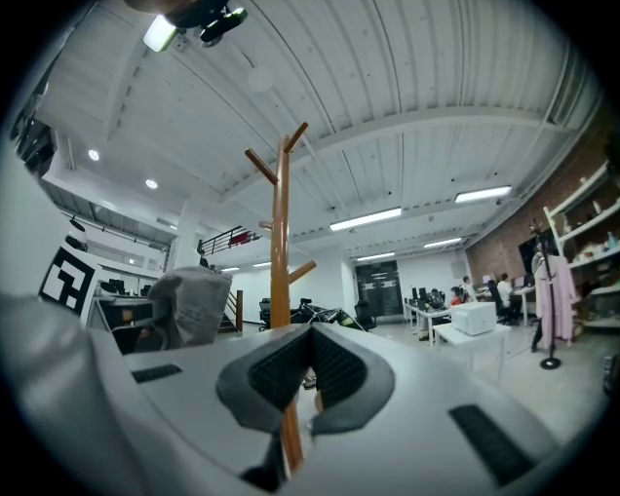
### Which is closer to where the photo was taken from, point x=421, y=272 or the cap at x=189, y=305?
the cap at x=189, y=305

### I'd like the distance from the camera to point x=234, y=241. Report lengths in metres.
5.05 m

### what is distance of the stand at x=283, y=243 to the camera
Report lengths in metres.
0.25 m

